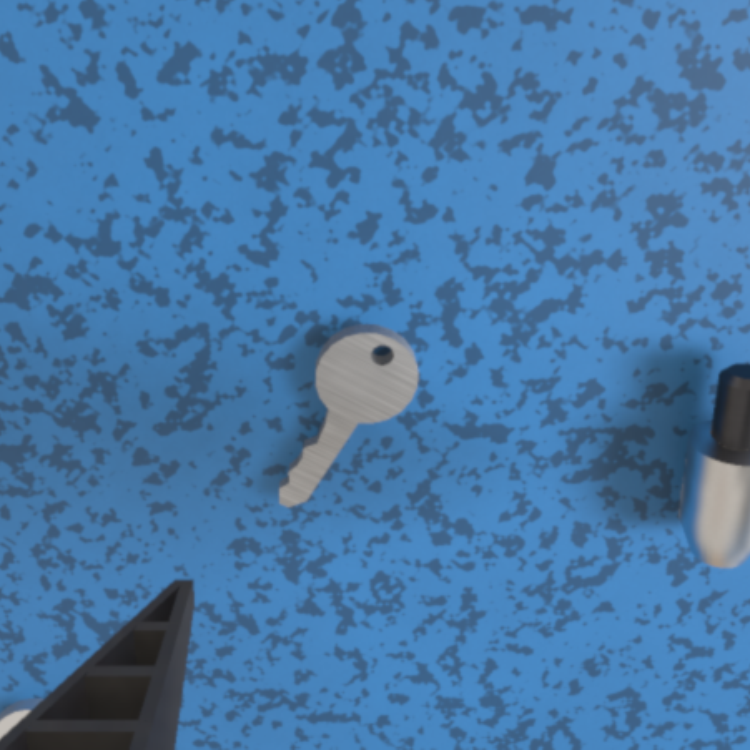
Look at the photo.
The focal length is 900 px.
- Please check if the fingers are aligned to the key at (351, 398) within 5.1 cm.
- Yes.
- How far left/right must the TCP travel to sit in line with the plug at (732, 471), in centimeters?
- About 4.5 cm to the right.
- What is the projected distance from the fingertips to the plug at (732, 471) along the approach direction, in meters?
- About 0.016 m along the axis.
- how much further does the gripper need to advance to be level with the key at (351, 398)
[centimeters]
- The key at (351, 398): 2.7 cm.
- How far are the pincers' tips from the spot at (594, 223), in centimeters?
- 6.3 cm from the fingertips.
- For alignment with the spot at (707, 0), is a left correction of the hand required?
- No.
